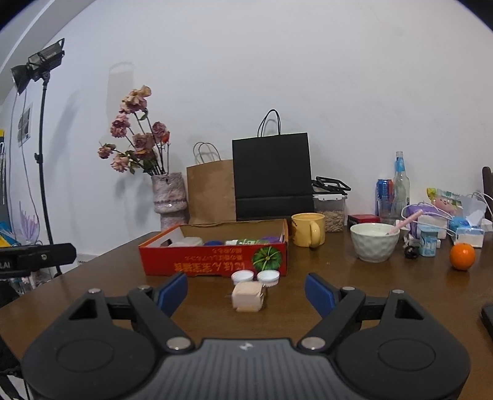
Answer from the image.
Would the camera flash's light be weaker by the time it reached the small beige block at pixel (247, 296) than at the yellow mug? No
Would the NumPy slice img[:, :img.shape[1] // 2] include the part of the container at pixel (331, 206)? No
